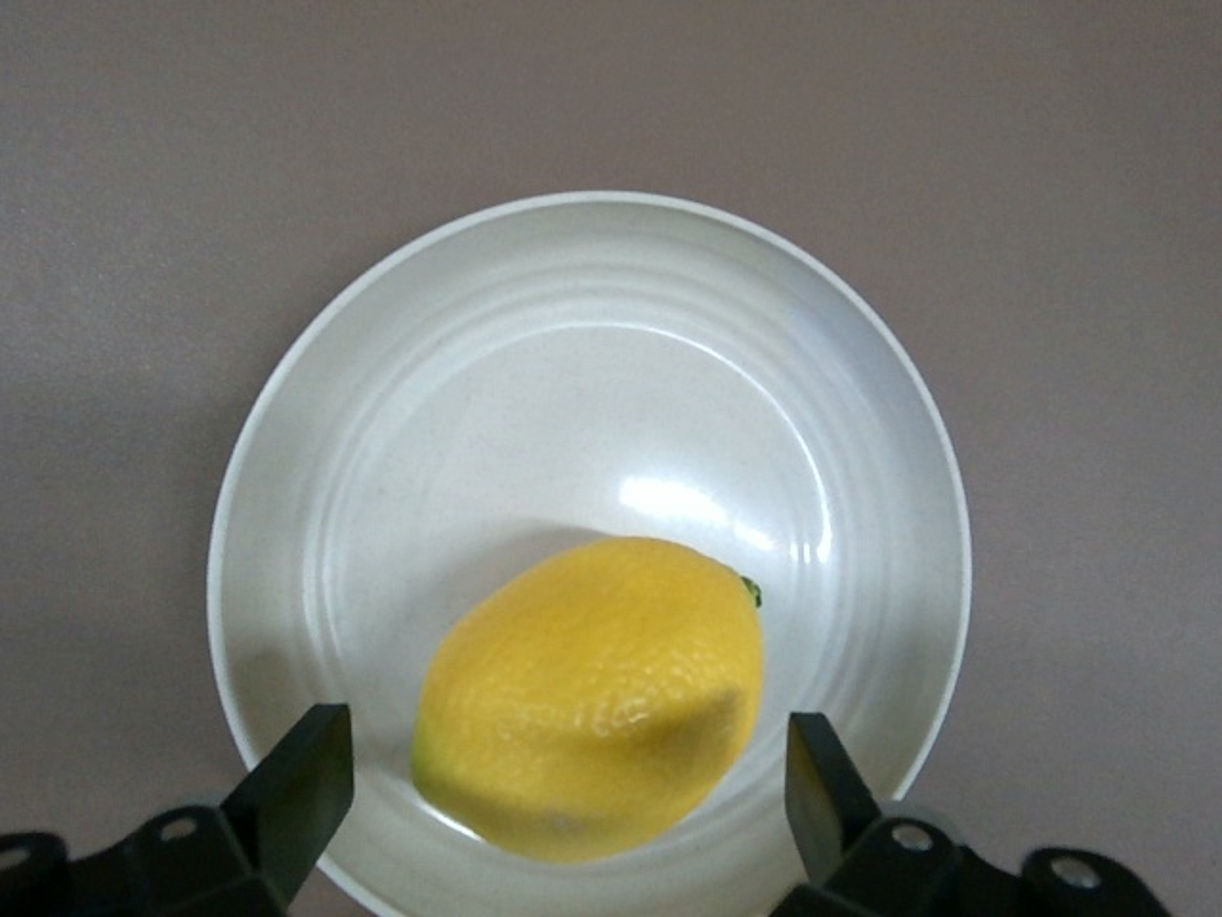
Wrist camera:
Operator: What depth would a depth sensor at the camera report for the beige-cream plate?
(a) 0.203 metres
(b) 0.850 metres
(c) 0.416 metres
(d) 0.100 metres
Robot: a
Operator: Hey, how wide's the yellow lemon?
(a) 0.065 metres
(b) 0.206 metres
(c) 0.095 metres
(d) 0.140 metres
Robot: a
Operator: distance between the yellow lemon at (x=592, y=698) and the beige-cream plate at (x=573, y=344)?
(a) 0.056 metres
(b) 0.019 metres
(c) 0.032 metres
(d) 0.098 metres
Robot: d
